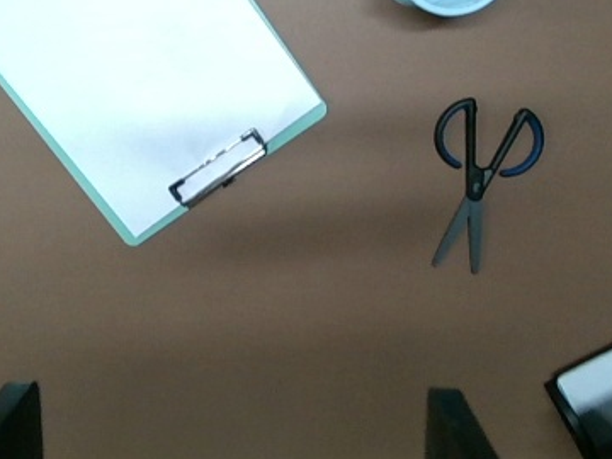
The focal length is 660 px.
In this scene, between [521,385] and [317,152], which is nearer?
[317,152]

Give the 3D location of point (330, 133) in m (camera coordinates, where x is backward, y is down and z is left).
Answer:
(-0.581, -0.086, -0.022)

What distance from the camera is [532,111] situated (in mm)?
582

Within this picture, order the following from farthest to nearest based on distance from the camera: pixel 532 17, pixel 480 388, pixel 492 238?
pixel 480 388 → pixel 492 238 → pixel 532 17

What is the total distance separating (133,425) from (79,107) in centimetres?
31.7

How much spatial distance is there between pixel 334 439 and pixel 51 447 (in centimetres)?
28.1

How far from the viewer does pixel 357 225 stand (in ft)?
1.997

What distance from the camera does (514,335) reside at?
0.651m

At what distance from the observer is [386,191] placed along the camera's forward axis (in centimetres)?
60.0

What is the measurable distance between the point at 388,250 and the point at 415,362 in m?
0.119

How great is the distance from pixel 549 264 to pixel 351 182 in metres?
0.205

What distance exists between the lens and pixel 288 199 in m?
0.598

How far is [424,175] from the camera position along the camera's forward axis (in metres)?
0.597

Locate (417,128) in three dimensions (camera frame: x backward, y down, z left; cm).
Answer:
(-58.3, -9.1, -9.9)

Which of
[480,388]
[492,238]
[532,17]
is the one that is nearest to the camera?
[532,17]

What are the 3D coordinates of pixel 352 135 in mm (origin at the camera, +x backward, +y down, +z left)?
(-582, -85, -41)

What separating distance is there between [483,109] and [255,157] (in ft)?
0.675

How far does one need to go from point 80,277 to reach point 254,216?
0.566ft

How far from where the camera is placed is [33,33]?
540mm

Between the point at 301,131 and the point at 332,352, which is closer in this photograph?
the point at 301,131

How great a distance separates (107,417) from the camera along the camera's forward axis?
65.9 centimetres

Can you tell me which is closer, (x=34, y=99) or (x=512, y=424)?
(x=34, y=99)

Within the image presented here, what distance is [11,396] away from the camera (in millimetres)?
141
